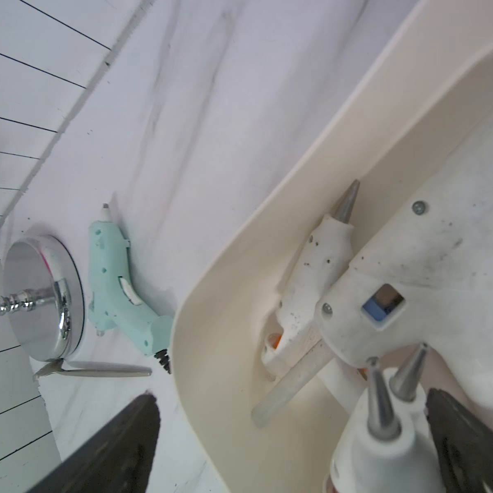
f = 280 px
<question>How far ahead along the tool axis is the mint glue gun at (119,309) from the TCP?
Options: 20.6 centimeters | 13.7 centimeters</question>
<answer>13.7 centimeters</answer>
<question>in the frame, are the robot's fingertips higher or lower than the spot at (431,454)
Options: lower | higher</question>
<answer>higher</answer>
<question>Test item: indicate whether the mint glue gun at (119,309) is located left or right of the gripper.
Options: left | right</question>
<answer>left</answer>
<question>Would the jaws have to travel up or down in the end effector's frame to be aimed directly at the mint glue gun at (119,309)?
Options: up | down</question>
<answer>down</answer>
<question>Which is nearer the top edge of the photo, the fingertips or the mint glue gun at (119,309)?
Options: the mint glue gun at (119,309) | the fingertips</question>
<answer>the mint glue gun at (119,309)</answer>
